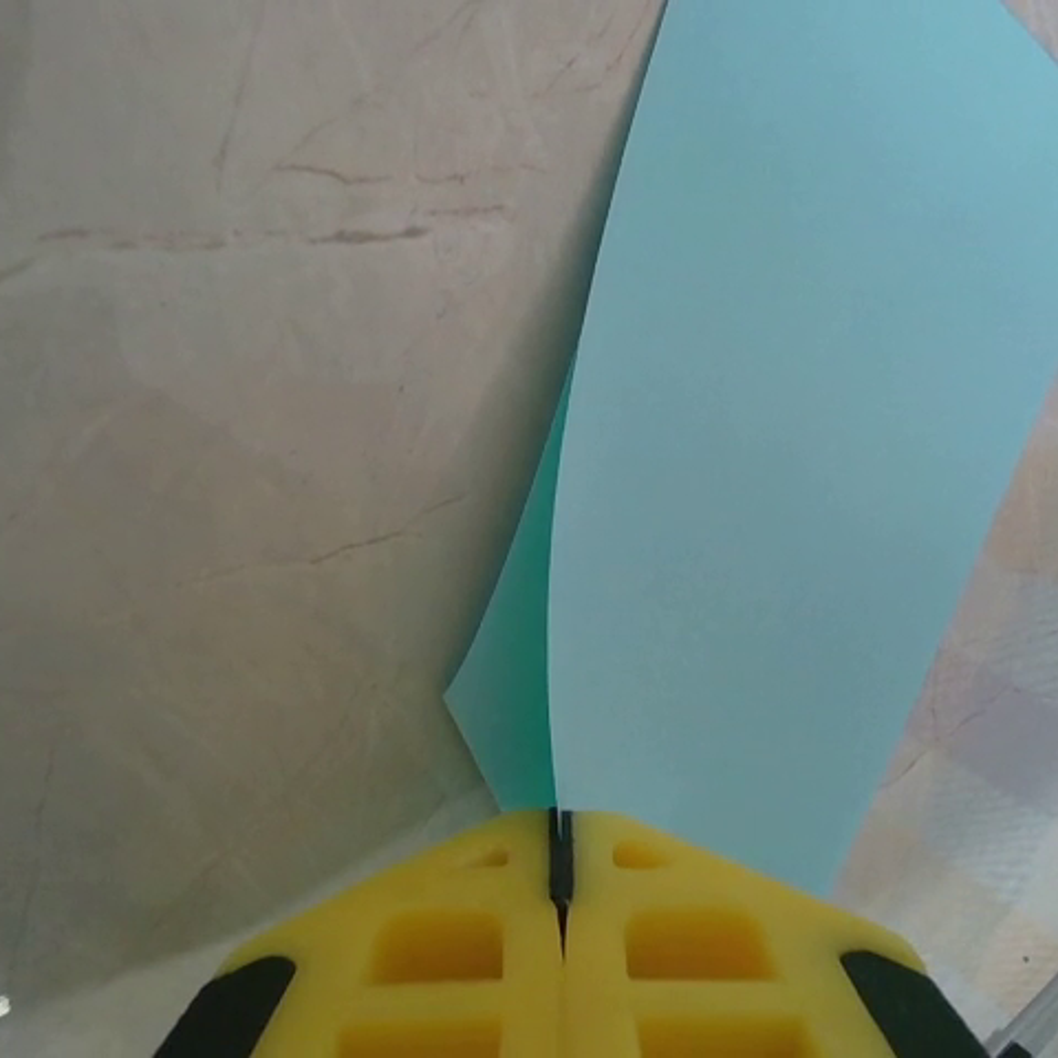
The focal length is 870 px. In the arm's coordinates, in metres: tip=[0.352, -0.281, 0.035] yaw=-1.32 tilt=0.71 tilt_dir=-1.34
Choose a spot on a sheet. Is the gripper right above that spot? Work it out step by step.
Sheet: pixel (812, 441)
Going straight down, the gripper lands at: (483, 787)
Error right in the picture ≈ 0.055 m
Error up in the picture ≈ 0.031 m
Picture right, in the arm's axes = (cos(yaw), sin(yaw)) = (cos(-1.32), sin(-1.32)) = (0.248, -0.969)
Picture up, in the arm's axes = (-sin(yaw), cos(yaw)) = (0.969, 0.248)
Move = error right · picture right + error up · picture up = 0.055 · (0.248, -0.969) + 0.031 · (0.969, 0.248) = (0.044, -0.046) m
Target = tip + move = (0.352, -0.281) + (0.044, -0.046) = (0.396, -0.327) m
Length of the move = √(0.044² + (-0.046)²) = 0.064 m
Lined up (within 0.02 m)? 0.064 ≥ 0.02, so no
